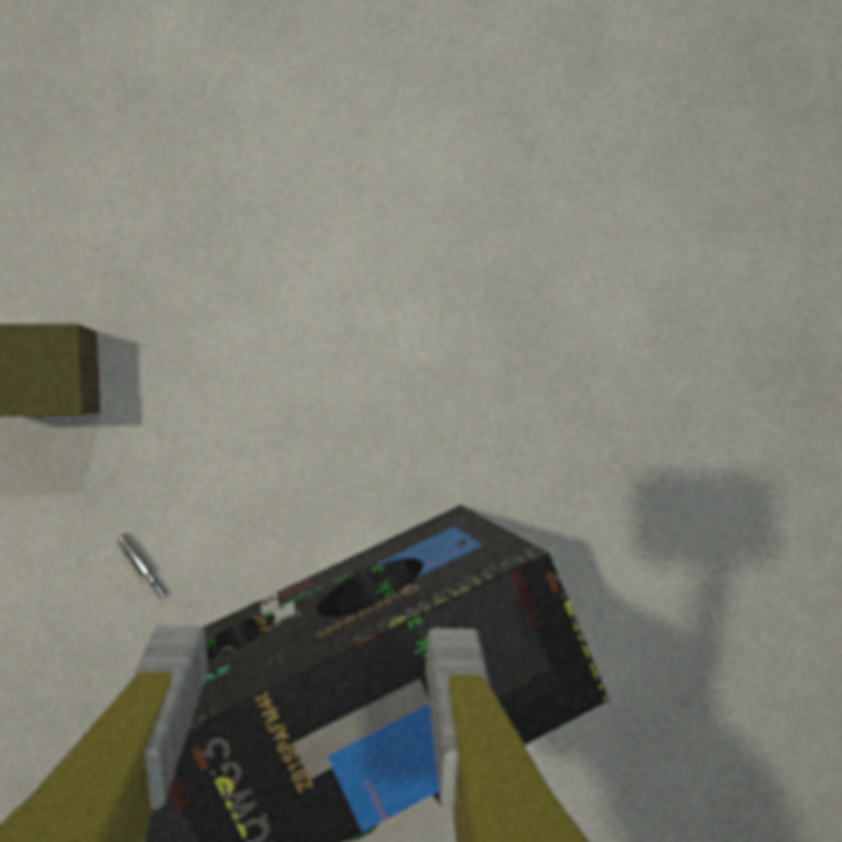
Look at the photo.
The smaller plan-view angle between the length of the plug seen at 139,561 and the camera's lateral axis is 58 degrees.
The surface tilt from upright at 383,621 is 1 degree.
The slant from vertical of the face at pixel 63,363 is 90 degrees.
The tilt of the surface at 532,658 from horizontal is 0 degrees.
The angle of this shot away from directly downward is 13 degrees.
